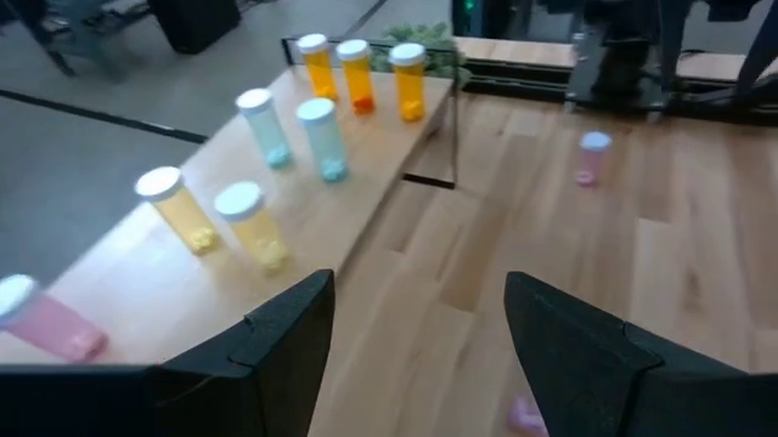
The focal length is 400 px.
- Toward which side of the frame must the pink bottle at x=41, y=322 be moved to get to the white cap at x=238, y=202? Say left or right.
- Right.
- Would the gripper fingertips undershoot the pink bottle at x=41, y=322 given a forward move of 3 centimetres? True or false?
- True.
- In this image, which way should the gripper move vertically to get farther from the pink bottle at x=41, y=322? Answer up or down.
- Up.
- To get the white cap at x=238, y=202 to the pink bottle at x=41, y=322, which way does it have to go in the frame: down or up?
- Down.
- If the gripper travels 5 centimetres the way it's pointing, do its fingertips pass the point level with the white cap at x=238, y=202? True or false?
- False.
